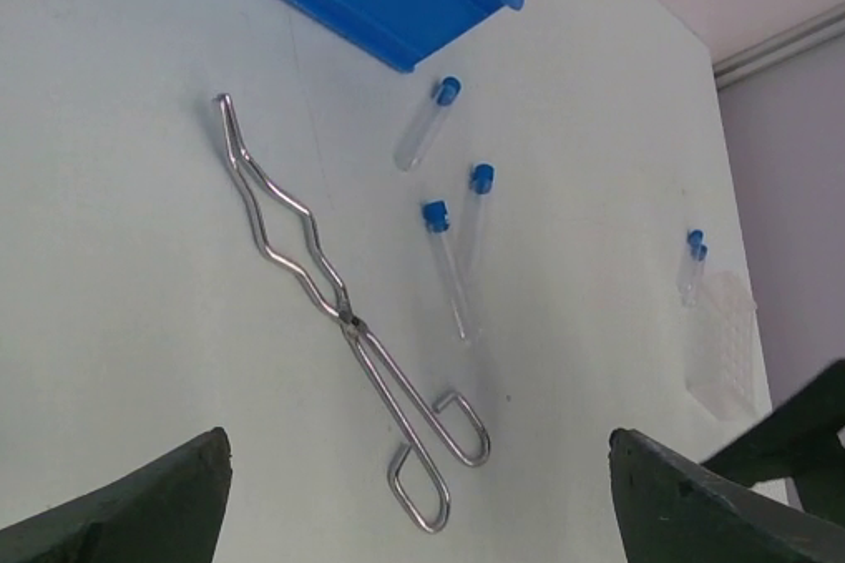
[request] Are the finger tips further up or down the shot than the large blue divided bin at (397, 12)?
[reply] down
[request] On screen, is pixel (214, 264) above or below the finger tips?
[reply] above
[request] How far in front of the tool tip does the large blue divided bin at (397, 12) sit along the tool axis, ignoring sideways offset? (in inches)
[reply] 11.3 inches
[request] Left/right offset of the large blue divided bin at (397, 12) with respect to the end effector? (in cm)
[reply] left by 1.1 centimeters
